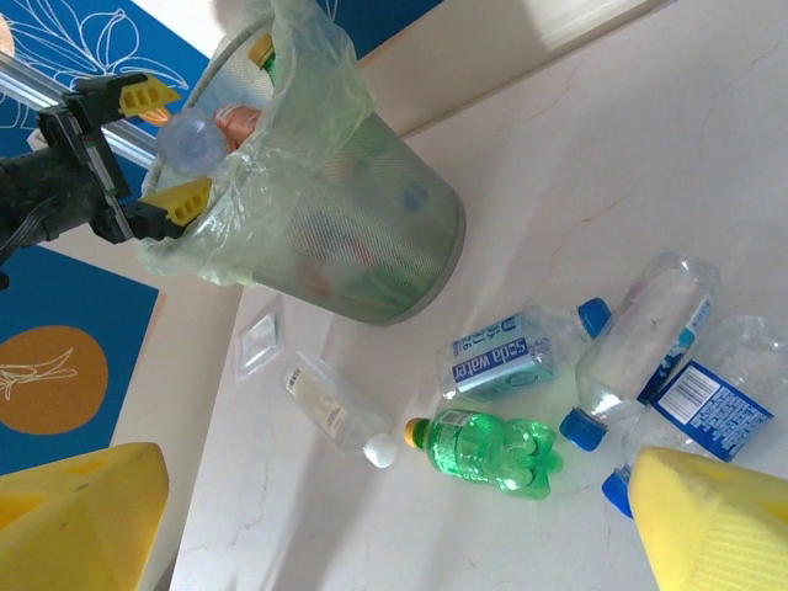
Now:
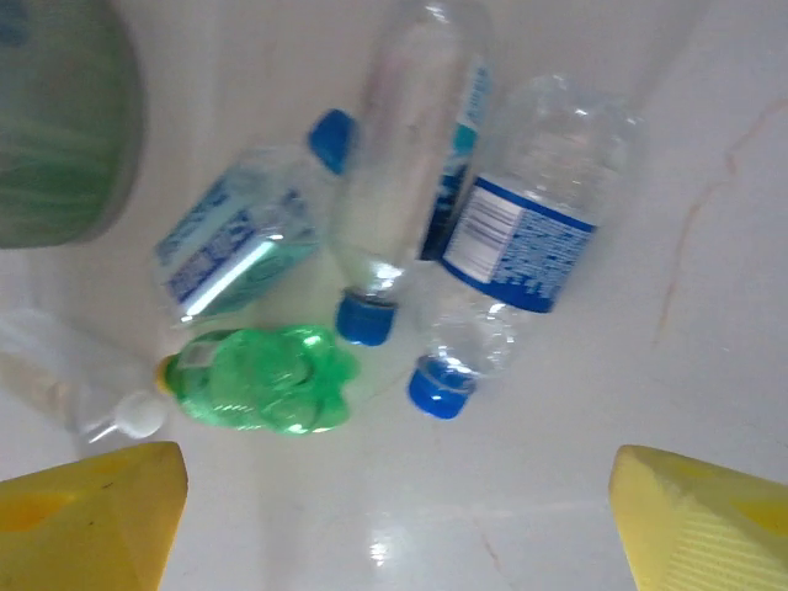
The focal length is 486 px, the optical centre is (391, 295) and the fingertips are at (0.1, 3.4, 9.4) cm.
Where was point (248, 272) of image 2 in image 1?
[510, 376]
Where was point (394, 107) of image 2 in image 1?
[644, 307]
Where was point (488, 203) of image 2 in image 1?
[696, 377]
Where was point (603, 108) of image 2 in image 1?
out of view
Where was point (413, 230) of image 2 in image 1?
[639, 380]
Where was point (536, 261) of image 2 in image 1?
[723, 421]
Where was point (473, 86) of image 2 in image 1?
[700, 309]
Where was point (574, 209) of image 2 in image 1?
[758, 397]
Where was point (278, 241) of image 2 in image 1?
[538, 363]
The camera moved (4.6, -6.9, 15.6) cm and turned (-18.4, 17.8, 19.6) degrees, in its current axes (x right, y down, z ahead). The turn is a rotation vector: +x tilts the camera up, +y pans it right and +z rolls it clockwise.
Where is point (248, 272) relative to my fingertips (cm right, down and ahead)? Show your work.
Same point in image 1: (510, 376)
Lens distortion: small
Without the rotation = (510, 376) rotated by (18.4, -17.8, -19.6) degrees = (352, 202)
Shift in x = 352 - 248 = 104 px
Pixels from centre = 352 - 391 = -39 px
Depth = (focal length * move right - pixels from centre * move ahead) / shift = (486 * 4.6 - (-39) * 15.6) / 104 = (2235.6 - (-608.4)) / 104 = 2844 / 104 = 27.3 cm
Right of the camera = (x - centre x) * depth / focal length = (248 - 391) * 27.3 / 486 = -8.0 cm
Down from the camera = (y - centre y) * depth / focal length = (272 - 295) * 27.3 / 486 = -1.3 cm
Offset = (right, down, depth) - fingertips = (-8.0, -1.3, 27.3) - (0.1, 3.4, 9.4) = (-8.1, -4.7, 17.9) cm
Between the fingers? no
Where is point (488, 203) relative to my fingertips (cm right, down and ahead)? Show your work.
Same point in image 1: (696, 377)
Lens distortion: small
Without the rotation = (696, 377) rotated by (18.4, -17.8, -19.6) degrees = (505, 148)
Shift in y = 148 - 203 = -55 px
Pixels from centre = 148 - 295 = -147 px
Depth = (focal length * move down - pixels from centre * move ahead) / shift = (486 * (-6.9) - (-147) * 15.6) / (-55) = (-3353.4 - (-2293.2)) / (-55) = -1060.2 / (-55) = 19.3 cm
Right of the camera = (x - centre x) * depth / focal length = (488 - 391) * 19.3 / 486 = 3.9 cm
Down from the camera = (y - centre y) * depth / focal length = (203 - 295) * 19.3 / 486 = -3.7 cm
Offset = (right, down, depth) - fingertips = (3.9, -3.7, 19.3) - (0.1, 3.4, 9.4) = (3.8, -7.1, 9.9) cm
Between the fingers? no
